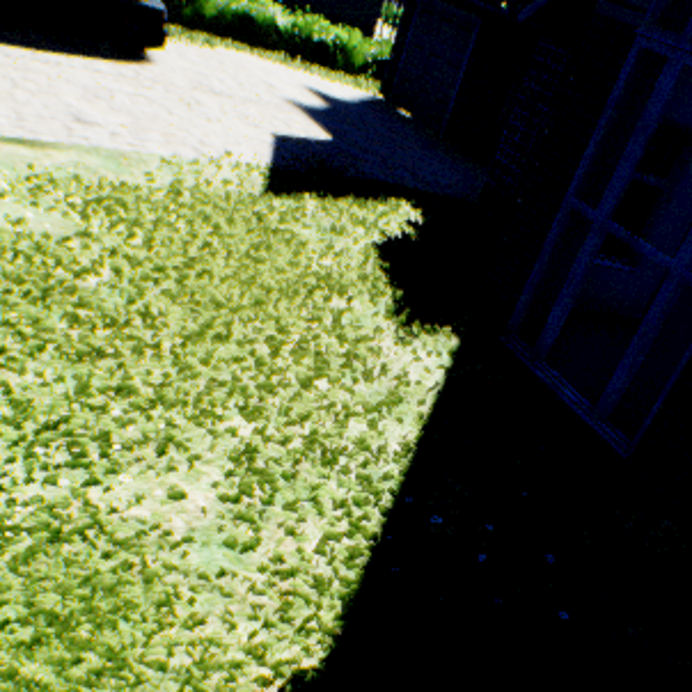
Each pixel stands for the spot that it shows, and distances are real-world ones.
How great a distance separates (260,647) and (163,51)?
18409 mm

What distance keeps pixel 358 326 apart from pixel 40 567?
5.05m

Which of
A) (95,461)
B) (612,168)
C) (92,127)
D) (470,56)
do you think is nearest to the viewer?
(95,461)

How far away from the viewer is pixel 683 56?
7.39 m

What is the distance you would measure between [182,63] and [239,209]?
29.9 feet

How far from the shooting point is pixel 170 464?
6218mm

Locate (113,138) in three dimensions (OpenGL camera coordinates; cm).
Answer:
(-372, 319, -1325)

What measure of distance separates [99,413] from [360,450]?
7.67 ft

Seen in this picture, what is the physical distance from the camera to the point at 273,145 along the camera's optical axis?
597 inches

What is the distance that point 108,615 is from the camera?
475 cm

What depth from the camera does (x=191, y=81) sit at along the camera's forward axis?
18200 millimetres

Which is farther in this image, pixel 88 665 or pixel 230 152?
pixel 230 152

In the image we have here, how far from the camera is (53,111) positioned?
45.3 feet

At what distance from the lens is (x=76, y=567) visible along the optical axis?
201 inches

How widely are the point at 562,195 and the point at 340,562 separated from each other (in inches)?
208

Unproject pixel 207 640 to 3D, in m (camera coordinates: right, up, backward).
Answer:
(-0.92, -1.97, -4.68)

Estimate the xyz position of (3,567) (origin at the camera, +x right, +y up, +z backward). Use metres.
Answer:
(-2.31, -1.53, -5.00)

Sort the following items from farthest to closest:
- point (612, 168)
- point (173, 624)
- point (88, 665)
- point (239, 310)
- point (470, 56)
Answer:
point (470, 56), point (612, 168), point (239, 310), point (173, 624), point (88, 665)

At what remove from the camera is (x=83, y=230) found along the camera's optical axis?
381 inches

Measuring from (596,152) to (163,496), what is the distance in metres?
5.92

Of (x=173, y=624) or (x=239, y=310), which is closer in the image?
(x=173, y=624)

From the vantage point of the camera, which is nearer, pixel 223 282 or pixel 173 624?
pixel 173 624

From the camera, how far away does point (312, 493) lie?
6.04 meters
